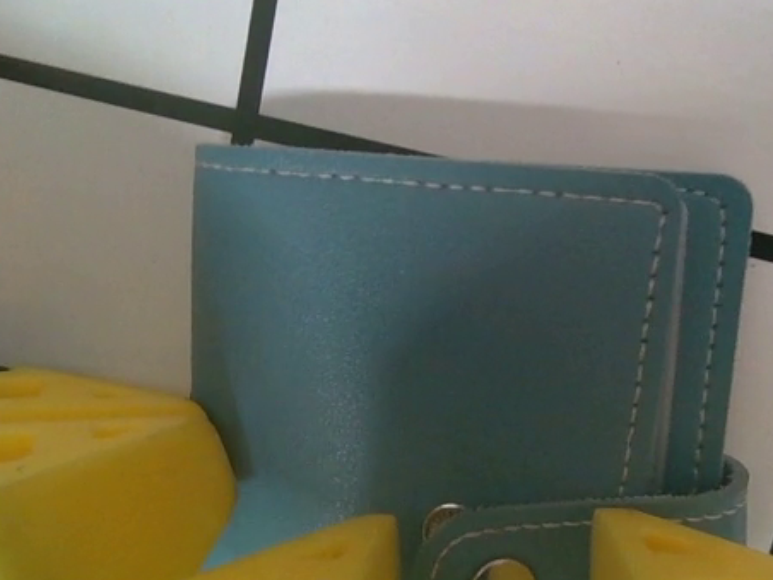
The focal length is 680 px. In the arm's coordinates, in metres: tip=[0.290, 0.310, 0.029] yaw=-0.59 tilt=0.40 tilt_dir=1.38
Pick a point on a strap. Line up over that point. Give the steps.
Strap: pixel (546, 538)
Going straight down, the gripper lands at: (494, 547)
Error right in the picture ≈ 0.007 m
Error up in the picture ≈ 0.001 m
Picture right, in the arm's axes = (cos(yaw), sin(yaw)) = (cos(-0.59), sin(-0.59)) = (0.831, -0.556)
Picture up, in the arm's axes = (-sin(yaw), cos(yaw)) = (0.556, 0.831)
Move = error right · picture right + error up · picture up = 0.007 · (0.831, -0.556) + 0.001 · (0.556, 0.831) = (0.006, -0.003) m
Target = tip + move = (0.290, 0.310) + (0.006, -0.003) = (0.296, 0.307) m
Distance to move = √(0.006² + (-0.003)²) = 0.007 m
Lined up to begin with (within 0.02 m)? 0.007 < 0.02, so yes
